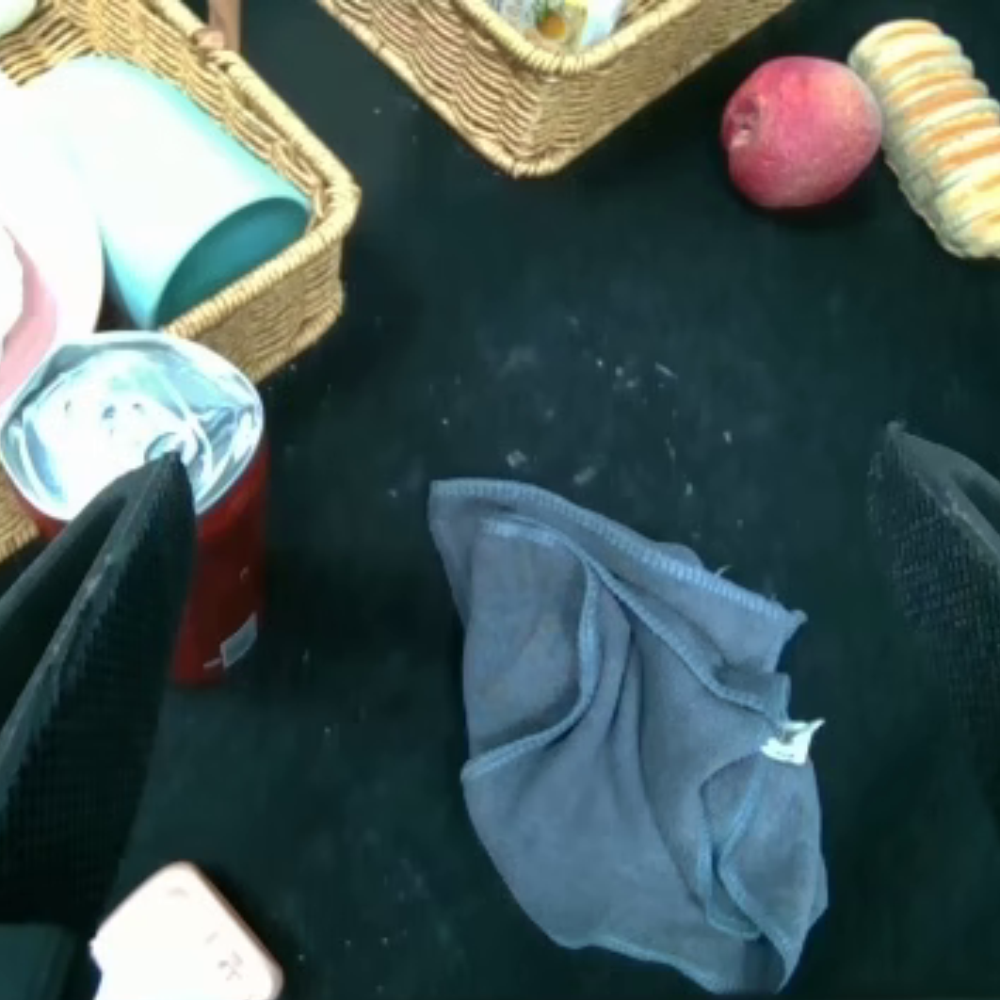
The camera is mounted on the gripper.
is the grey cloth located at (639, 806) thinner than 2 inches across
No.

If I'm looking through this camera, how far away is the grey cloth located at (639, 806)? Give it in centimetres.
30.5 centimetres.

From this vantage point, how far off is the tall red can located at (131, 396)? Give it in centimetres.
20.9 centimetres.

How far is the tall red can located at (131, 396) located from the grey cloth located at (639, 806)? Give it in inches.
8.2 inches.

